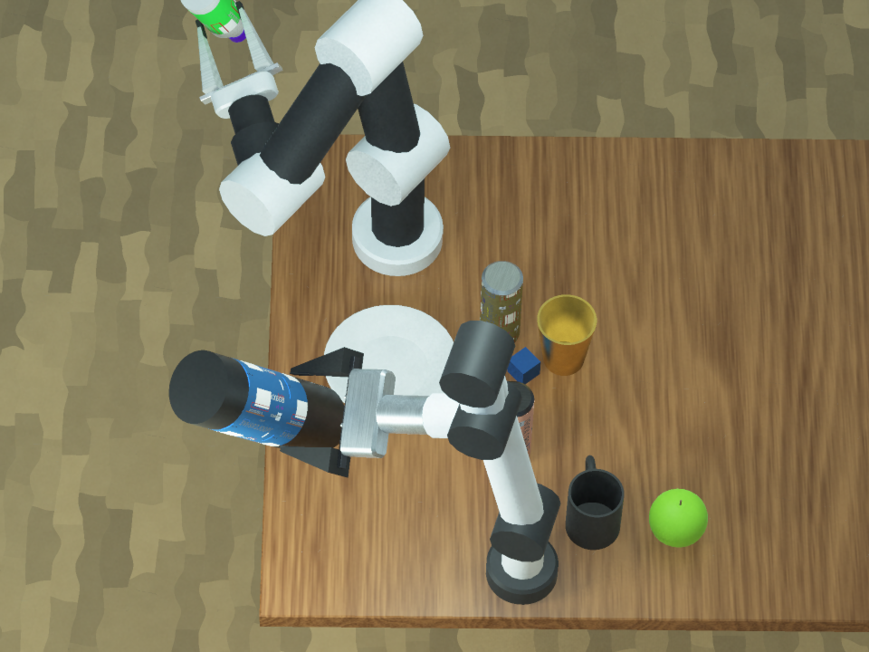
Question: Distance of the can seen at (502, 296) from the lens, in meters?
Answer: 4.30

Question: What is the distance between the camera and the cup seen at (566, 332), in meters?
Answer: 4.40

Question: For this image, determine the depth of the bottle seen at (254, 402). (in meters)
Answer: 3.98

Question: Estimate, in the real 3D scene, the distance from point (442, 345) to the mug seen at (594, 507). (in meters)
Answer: 0.30

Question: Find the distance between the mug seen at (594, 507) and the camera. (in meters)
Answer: 4.28

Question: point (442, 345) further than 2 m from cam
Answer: Yes

